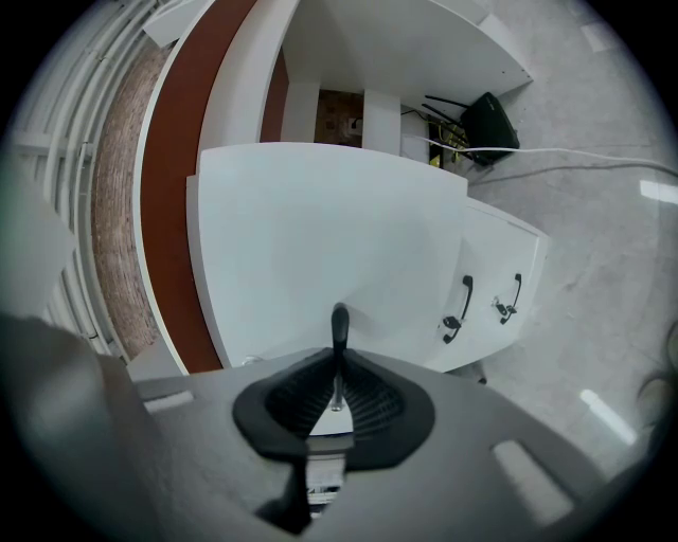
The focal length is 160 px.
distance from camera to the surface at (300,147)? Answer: 92mm
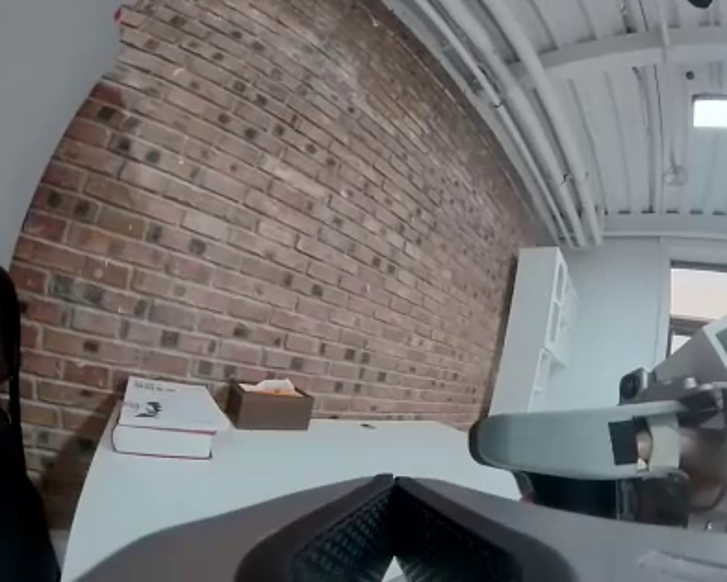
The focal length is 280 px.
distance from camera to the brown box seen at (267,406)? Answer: 648mm
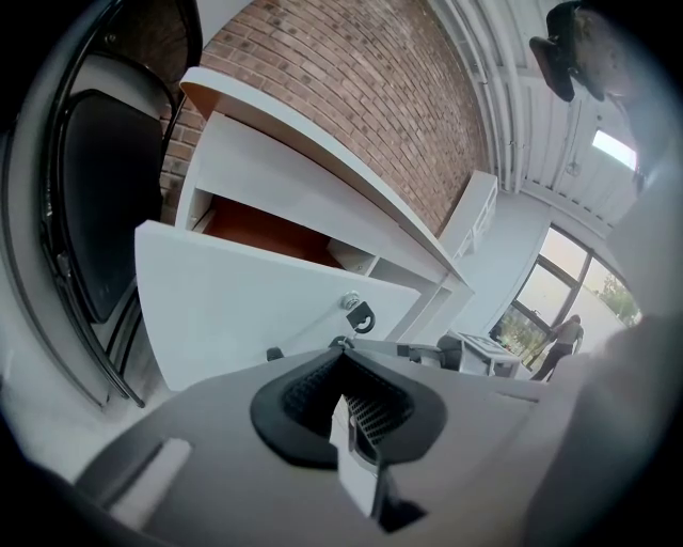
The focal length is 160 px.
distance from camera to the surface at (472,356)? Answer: 103mm
